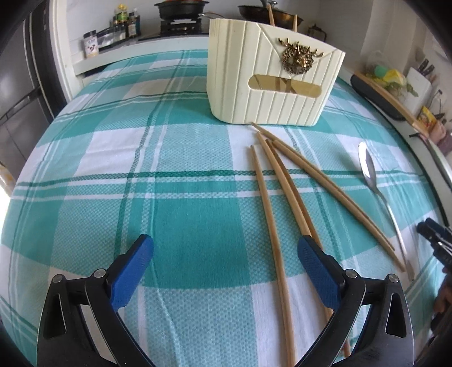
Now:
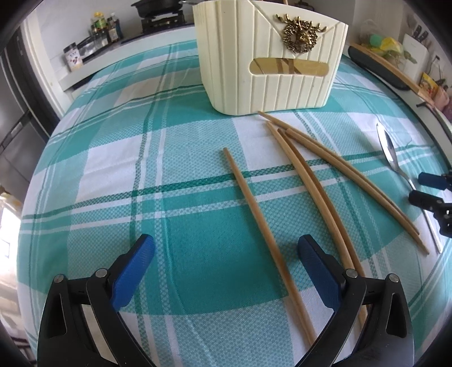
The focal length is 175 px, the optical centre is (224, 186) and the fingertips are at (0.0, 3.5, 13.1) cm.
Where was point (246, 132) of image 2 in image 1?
[237, 138]
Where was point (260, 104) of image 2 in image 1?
[254, 116]
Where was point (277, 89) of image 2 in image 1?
[271, 104]
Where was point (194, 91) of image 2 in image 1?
[197, 97]
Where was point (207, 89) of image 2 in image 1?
[209, 96]
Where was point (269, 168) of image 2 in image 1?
[252, 171]
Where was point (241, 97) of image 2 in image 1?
[237, 107]
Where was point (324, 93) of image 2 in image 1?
[314, 113]
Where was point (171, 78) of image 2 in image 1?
[179, 82]
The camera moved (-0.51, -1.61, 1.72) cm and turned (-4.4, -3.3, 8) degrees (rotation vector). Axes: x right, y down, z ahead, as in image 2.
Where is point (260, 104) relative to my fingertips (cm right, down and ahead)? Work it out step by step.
In image 1: (254, 116)
Lens distortion: small
Without the rotation = (254, 116) rotated by (4.4, 3.3, -8) degrees = (254, 95)
Disparity in y = 95 - 104 = -9 px, too small to triangulate
Estimated depth ≈ 17.0 cm
Right of the camera ≈ 3.9 cm
Down from the camera ≈ -8.8 cm
From the fingertips = (right, down, depth) - fingertips = (3.9, -8.8, 17.0) - (0.0, 3.5, 13.1) = (3.9, -12.3, 3.9) cm
Between the fingers? no
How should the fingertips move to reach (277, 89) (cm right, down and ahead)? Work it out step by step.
In image 1: (271, 104)
Lens distortion: too large to triangulate
Estimated depth ≈ 15.7 cm
Right of the camera ≈ 5.6 cm
Down from the camera ≈ -10.3 cm
From the fingertips = (right, down, depth) - fingertips = (5.6, -10.3, 15.7) - (0.0, 3.5, 13.1) = (5.6, -13.8, 2.6) cm
Between the fingers? no
